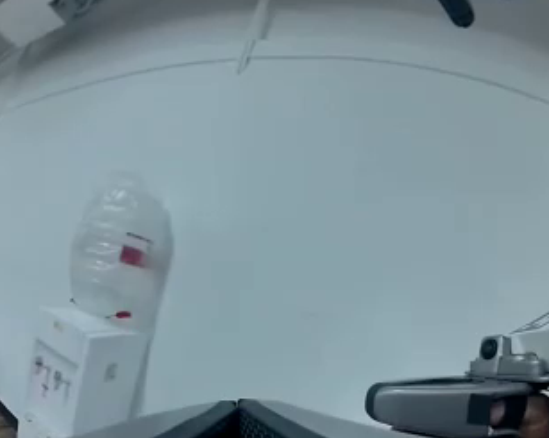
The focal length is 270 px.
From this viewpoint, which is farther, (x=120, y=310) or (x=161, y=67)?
(x=161, y=67)

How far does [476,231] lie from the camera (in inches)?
32.59

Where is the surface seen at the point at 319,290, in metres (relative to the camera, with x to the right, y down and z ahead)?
(0.147, 0.227, 0.847)

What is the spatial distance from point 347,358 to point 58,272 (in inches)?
52.70

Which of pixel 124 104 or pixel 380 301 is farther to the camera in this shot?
pixel 124 104

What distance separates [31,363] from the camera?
0.600 meters

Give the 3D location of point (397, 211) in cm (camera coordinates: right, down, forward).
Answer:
(41.6, -3.1, 89.6)

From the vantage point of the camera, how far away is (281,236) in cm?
93.1

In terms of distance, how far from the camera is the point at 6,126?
5.747ft

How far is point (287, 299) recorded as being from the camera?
33.59 inches

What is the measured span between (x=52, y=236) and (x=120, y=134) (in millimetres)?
655

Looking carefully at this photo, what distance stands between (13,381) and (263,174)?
1712mm

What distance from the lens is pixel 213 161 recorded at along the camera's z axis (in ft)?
3.579

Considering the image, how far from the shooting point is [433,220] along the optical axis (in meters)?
0.865

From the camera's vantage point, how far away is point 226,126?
1.147m

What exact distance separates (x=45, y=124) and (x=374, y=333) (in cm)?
234.6

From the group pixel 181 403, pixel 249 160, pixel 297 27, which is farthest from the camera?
pixel 297 27

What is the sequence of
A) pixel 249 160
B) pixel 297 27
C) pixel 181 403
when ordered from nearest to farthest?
pixel 181 403 → pixel 249 160 → pixel 297 27

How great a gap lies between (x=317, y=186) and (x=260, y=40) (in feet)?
3.014

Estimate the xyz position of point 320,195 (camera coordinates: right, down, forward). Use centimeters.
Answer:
(16.3, -8.3, 96.0)

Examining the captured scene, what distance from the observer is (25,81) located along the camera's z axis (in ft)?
6.456

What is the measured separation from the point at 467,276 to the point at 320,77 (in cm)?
96.6
